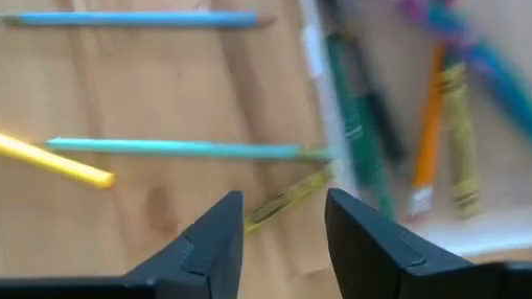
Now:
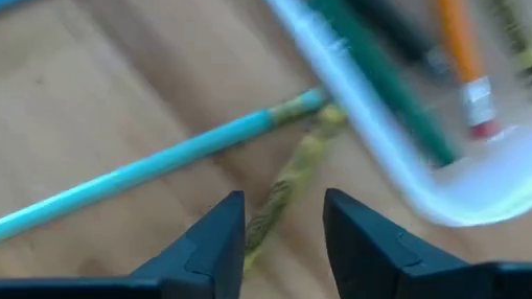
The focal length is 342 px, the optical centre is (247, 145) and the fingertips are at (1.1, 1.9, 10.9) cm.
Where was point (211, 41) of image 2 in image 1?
[284, 95]
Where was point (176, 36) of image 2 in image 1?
[265, 84]
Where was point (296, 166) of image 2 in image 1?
[300, 188]
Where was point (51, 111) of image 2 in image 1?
[178, 94]
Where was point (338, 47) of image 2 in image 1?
[354, 132]
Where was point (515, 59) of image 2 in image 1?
[453, 187]
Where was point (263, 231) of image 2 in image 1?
[266, 215]
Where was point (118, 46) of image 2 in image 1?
[231, 75]
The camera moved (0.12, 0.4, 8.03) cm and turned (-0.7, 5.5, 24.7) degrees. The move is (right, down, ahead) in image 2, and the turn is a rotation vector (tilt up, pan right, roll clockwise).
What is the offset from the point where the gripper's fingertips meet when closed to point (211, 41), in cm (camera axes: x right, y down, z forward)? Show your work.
Match in image 1: (284, 95)
Lens distortion: small
Corrected for the turn = (284, 95) rotated by (0.7, -5.5, -24.7) degrees = (227, 87)
Disparity in y = 87 − 41 = 46 px
Pixels from centre = 87 − 145 = -58 px
Depth = (focal length × move down − pixels from centre × move ahead) ÷ disparity = (342 × 0.4 − (-58) × 8.03) ÷ 46 = (136.8 − (-465.74)) ÷ 46 = 602.54 ÷ 46 = 13.1 cm
Right of the camera = (x − centre x) × depth ÷ focal length = (211 − 247) × 13.1 ÷ 342 = -1.4 cm
Down from the camera = (y − centre y) × depth ÷ focal length = (41 − 145) × 13.1 ÷ 342 = -4.0 cm
Offset = (right, down, depth) − fingertips = (-1.4, -4.0, 13.1) − (1.1, 1.9, 10.9) = (-2.5, -5.9, 2.2) cm
Between the fingers? no
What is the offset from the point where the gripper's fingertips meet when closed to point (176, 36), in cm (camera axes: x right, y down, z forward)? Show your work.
Match in image 1: (265, 84)
Lens distortion: small
Corrected for the turn = (265, 84) rotated by (0.7, -5.5, -24.7) degrees = (205, 85)
Disparity in y = 85 − 36 = 49 px
Pixels from centre = 85 − 145 = -60 px
Depth = (focal length × move down − pixels from centre × move ahead) ÷ disparity = (342 × 0.4 − (-60) × 8.03) ÷ 49 = (136.8 − (-481.8)) ÷ 49 = 618.6 ÷ 49 = 12.6 cm
Right of the camera = (x − centre x) × depth ÷ focal length = (176 − 247) × 12.6 ÷ 342 = -2.6 cm
Down from the camera = (y − centre y) × depth ÷ focal length = (36 − 145) × 12.6 ÷ 342 = -4.0 cm
Offset = (right, down, depth) − fingertips = (-2.6, -4.0, 12.6) − (1.1, 1.9, 10.9) = (-3.7, -5.9, 1.7) cm
Between the fingers? no
